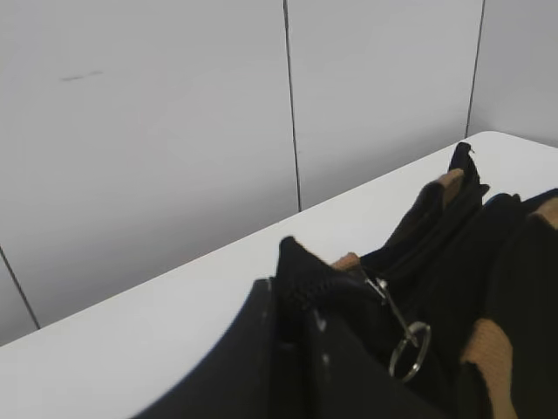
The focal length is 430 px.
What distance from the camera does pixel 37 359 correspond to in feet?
1.258

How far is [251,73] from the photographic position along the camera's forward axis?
21.20 inches

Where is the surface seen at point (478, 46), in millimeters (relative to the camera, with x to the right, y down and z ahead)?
(351, -270, 770)

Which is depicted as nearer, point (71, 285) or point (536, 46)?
point (71, 285)

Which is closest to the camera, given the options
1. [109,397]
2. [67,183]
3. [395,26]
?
[109,397]

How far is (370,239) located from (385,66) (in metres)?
0.301

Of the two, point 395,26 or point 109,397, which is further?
point 395,26

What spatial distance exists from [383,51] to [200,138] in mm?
315

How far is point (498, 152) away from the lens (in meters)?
0.696

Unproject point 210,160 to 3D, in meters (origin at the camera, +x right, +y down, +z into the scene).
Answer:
(-0.092, -0.049, 0.551)

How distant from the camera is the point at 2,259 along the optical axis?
444mm

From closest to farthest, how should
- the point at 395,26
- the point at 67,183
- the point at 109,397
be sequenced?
the point at 109,397, the point at 67,183, the point at 395,26

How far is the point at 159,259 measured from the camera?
0.560 metres

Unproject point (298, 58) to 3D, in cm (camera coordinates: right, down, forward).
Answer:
(2.3, -18.5, 57.1)

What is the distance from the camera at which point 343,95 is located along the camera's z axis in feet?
2.092

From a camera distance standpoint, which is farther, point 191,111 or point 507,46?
point 507,46

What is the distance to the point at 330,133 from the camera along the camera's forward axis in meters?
0.652

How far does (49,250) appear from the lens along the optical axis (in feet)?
1.552

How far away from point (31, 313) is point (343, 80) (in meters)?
0.498

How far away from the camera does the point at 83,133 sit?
17.91 inches

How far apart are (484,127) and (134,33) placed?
2.129 ft

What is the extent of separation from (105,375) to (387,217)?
0.357 meters

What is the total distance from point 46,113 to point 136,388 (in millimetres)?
277
